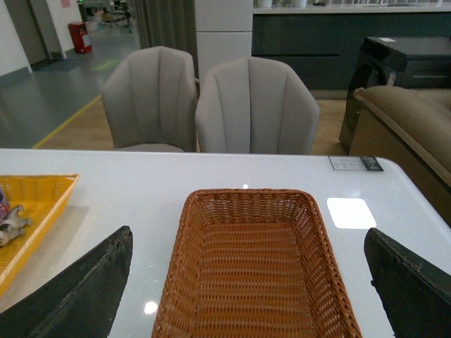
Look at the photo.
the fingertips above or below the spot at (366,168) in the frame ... below
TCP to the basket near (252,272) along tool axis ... 9.5 in
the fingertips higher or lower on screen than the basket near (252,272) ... higher
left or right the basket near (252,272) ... right
